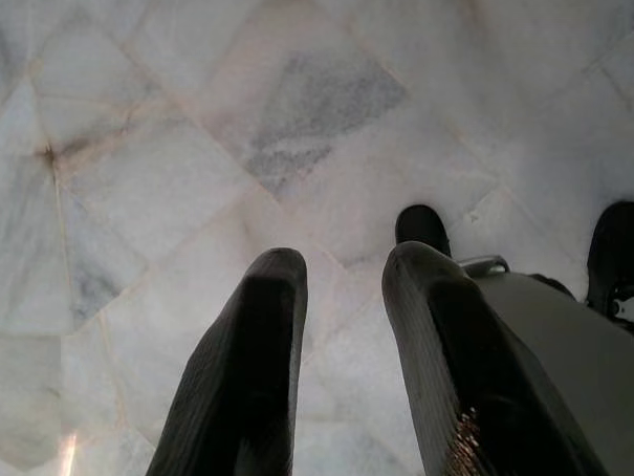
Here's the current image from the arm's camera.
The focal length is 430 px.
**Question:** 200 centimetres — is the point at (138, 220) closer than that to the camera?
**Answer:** Yes.

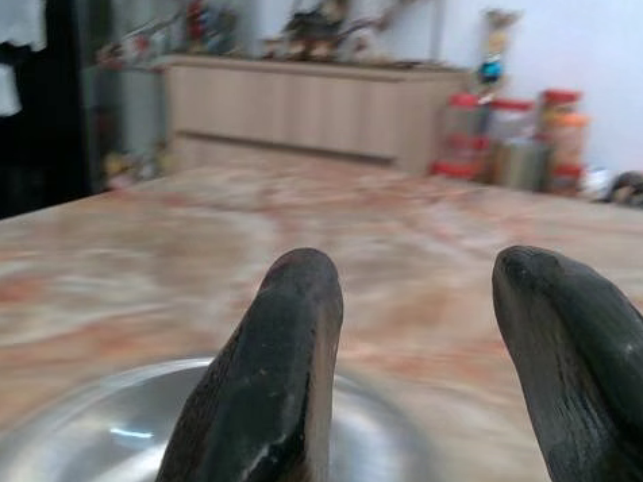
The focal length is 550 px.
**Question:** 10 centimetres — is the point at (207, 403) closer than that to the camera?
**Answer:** Yes.

